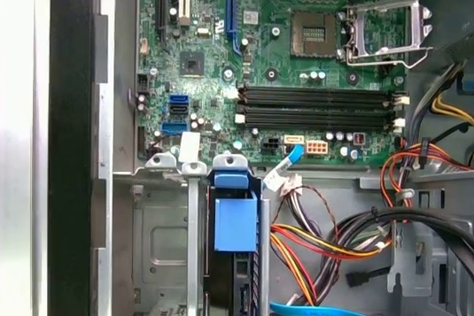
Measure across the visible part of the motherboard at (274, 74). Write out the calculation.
True size ≈ 24.2 cm
Endpoints: (138, 73), (404, 75)
Size in the image = √((404 - 138)² + (75 - 73)²) = 266 px
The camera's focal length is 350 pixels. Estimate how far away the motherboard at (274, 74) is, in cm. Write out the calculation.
Depth = focal length × true size / size in the image = 350 × 24.2 / 266 = 31.8 cm
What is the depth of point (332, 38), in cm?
31.6
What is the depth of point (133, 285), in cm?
32.2
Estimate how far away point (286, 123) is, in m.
0.312
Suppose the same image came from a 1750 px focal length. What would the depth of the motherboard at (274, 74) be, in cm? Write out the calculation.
Depth = focal length × true size / size in the image = 1750 × 24.2 / 266 = 159.2 cm
